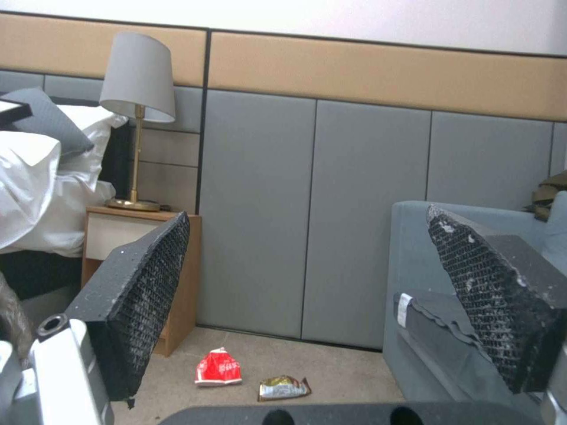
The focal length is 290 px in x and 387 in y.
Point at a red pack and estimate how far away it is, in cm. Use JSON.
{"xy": [217, 369], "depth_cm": 102.5}
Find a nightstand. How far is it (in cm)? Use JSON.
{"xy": [111, 228], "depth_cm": 111.6}
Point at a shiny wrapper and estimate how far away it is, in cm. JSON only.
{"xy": [280, 387], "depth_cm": 100.9}
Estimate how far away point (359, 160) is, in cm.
136.8
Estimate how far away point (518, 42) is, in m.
1.358
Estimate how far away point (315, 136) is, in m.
1.380
